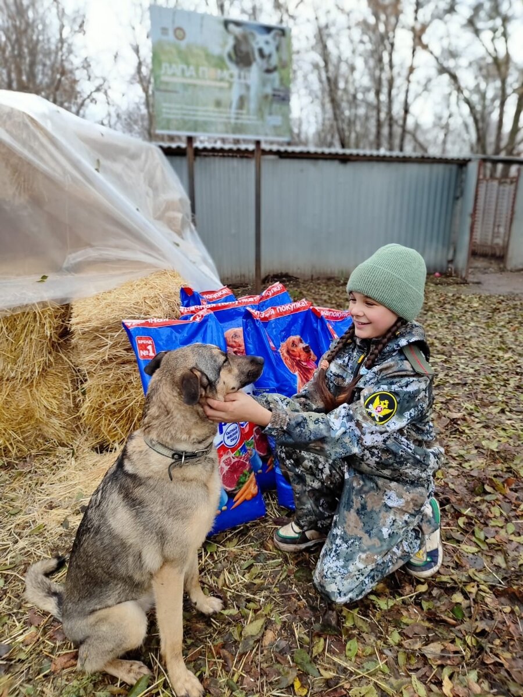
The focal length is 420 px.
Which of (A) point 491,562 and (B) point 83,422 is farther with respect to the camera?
(B) point 83,422

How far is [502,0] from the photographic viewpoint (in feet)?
64.7

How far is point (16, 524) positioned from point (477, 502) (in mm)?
3779

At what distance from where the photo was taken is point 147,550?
213cm

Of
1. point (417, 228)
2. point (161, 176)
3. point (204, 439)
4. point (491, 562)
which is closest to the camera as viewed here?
point (204, 439)

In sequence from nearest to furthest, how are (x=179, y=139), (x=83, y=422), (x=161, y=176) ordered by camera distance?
1. (x=83, y=422)
2. (x=161, y=176)
3. (x=179, y=139)

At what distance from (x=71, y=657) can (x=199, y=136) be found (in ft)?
29.0

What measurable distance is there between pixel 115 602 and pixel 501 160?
47.8ft

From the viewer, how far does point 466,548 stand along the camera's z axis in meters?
3.03

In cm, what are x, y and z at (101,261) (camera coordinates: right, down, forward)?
(-180, -98, 470)

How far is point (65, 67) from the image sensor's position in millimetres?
19719

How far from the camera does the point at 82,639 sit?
2.13 meters

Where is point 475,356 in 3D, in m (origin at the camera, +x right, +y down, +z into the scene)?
(3.50, 0.13, 6.81)

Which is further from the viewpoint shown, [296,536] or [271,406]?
[296,536]

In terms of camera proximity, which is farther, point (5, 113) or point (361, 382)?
point (5, 113)

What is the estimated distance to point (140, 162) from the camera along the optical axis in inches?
267

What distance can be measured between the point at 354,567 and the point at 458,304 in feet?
29.5

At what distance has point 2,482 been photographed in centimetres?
382

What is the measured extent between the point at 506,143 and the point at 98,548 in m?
27.6

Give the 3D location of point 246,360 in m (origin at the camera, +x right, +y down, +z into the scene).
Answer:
(-0.09, 0.07, 2.43)

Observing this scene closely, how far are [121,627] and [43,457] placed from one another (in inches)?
99.8

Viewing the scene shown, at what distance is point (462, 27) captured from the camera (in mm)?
20938

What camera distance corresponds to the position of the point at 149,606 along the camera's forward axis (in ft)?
7.66
